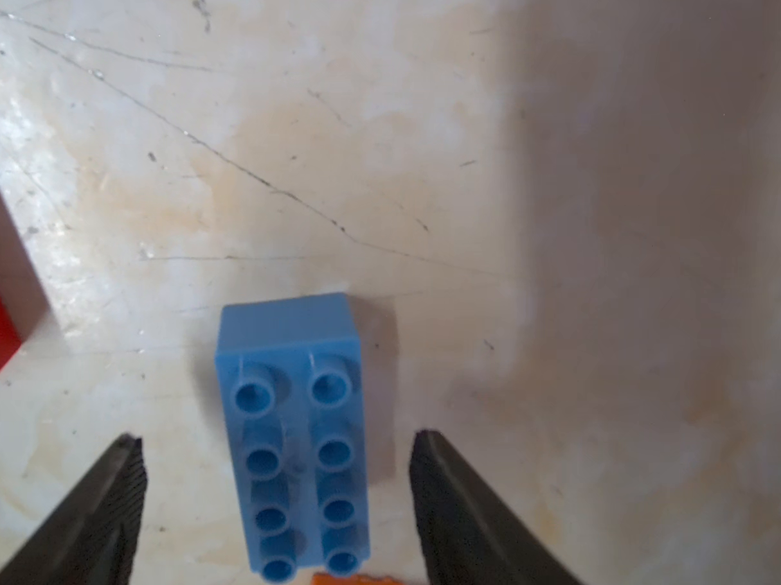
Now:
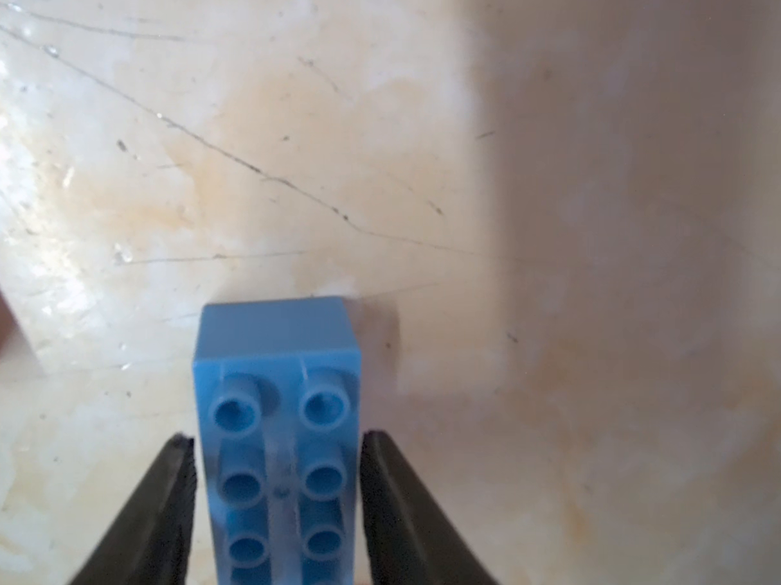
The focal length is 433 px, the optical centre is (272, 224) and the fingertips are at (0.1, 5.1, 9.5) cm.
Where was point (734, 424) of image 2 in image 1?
[694, 438]
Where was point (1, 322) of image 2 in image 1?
[36, 305]
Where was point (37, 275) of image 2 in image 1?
[71, 265]
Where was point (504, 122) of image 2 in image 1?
[485, 153]
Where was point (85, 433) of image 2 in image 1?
[102, 409]
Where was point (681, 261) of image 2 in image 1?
[643, 284]
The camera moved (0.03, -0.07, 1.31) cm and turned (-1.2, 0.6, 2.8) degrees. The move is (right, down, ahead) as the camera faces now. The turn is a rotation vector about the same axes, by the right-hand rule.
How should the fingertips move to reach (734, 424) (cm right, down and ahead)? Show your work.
Same point in image 1: (694, 438)
Lens distortion: small
Corrected for the turn = (694, 438) rotated by (1.2, -0.6, -2.8) degrees = (691, 404)
Shift in x = 691 - 734 = -43 px
Pixels from centre = 691 - 272 = 419 px
Depth = (focal length · move right - pixels from centre · move ahead) / shift = (433 · 0.03 - 419 · 1.31) / (-43) = (12.99 - 548.89) / (-43) = -535.9 / (-43) = 12.5 cm
Right of the camera ≈ 13.4 cm
Down from the camera ≈ 5.4 cm
From the fingertips = (right, down, depth) - fingertips = (13.4, 5.4, 12.5) - (0.1, 5.1, 9.5) = (13.3, 0.3, 3.0) cm
Is that point where the fingertips would close? no
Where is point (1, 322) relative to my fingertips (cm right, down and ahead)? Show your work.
Same point in image 1: (36, 305)
Lens distortion: small
Corrected for the turn = (36, 305) rotated by (1.2, -0.6, -2.8) degrees = (35, 308)
Shift in x = 35 - 1 = 34 px
Pixels from centre = 35 - 272 = -237 px
Depth = (focal length · move right - pixels from centre · move ahead) / shift = (433 · 0.03 - (-237) · 1.31) / 34 = (12.99 - (-310.47)) / 34 = 323.46 / 34 = 9.5 cm
Right of the camera ≈ -6.0 cm
Down from the camera ≈ 2.0 cm
From the fingertips = (right, down, depth) - fingertips = (-6.0, 2.0, 9.5) - (0.1, 5.1, 9.5) = (-6.1, -3.1, 0.0) cm
Is that point where the fingertips would close? no
